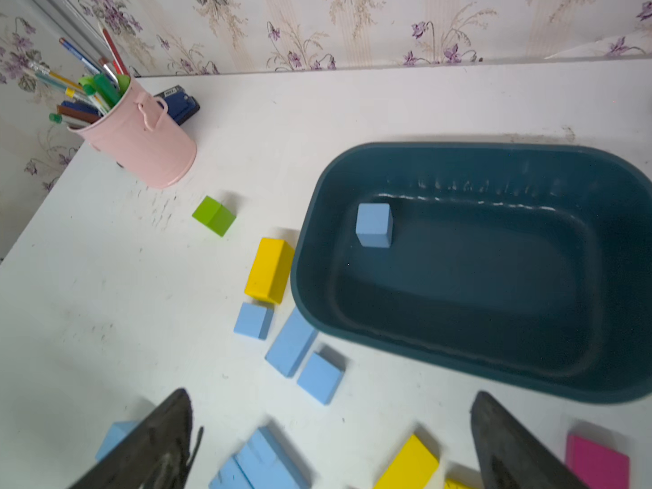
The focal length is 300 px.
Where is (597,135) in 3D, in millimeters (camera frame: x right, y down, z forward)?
(267, -100, 286)

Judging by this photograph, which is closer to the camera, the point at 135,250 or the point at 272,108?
the point at 135,250

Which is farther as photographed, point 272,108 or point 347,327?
point 272,108

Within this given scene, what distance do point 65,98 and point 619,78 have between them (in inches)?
33.80

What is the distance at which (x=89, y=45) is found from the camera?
1.919ft

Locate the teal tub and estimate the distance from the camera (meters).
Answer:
(626,295), 0.203 meters

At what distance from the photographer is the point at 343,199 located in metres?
0.315

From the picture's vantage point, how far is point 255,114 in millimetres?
452

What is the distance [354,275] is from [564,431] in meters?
0.190

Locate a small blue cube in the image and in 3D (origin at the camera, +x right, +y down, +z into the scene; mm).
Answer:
(253,320), at (-72, 70, 304)

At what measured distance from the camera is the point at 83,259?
440 mm

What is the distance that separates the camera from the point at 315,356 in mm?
271

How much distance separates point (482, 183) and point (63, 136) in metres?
0.739

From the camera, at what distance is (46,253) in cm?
47.1

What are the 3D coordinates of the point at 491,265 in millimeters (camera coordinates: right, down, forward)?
(147, 17, 265)

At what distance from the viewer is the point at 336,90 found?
1.380 feet

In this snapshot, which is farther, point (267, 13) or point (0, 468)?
point (267, 13)

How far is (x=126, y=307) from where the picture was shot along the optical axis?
380mm

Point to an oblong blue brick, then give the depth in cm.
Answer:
(291, 342), 28.3 cm

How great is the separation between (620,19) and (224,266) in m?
0.514
